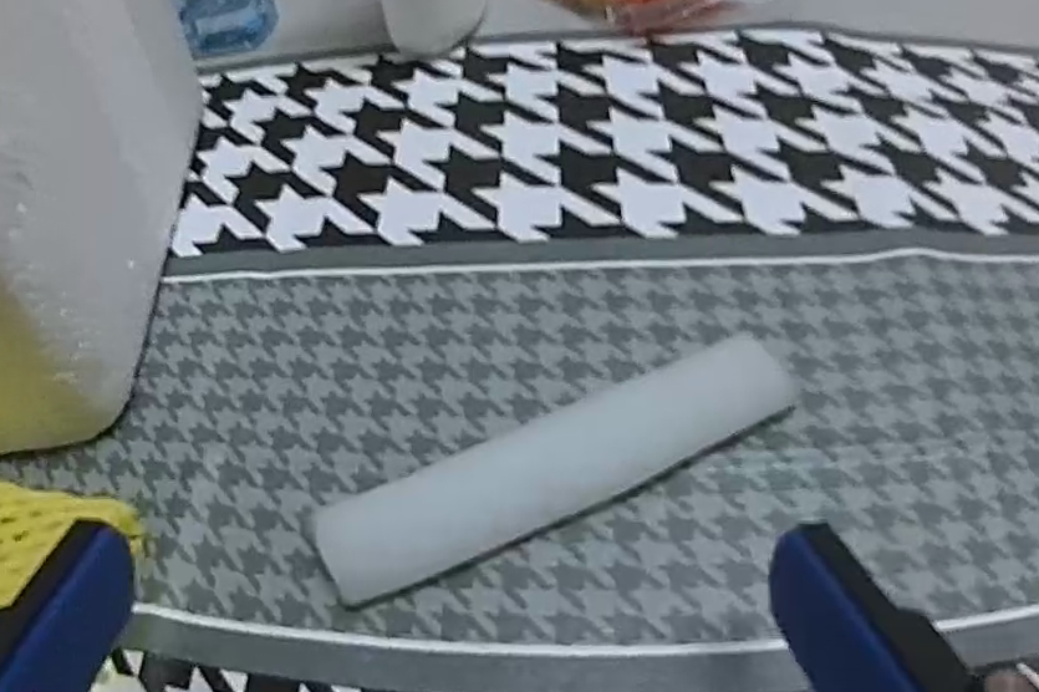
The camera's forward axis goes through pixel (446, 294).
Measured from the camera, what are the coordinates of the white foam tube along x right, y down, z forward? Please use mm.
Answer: (-13, 47, 148)
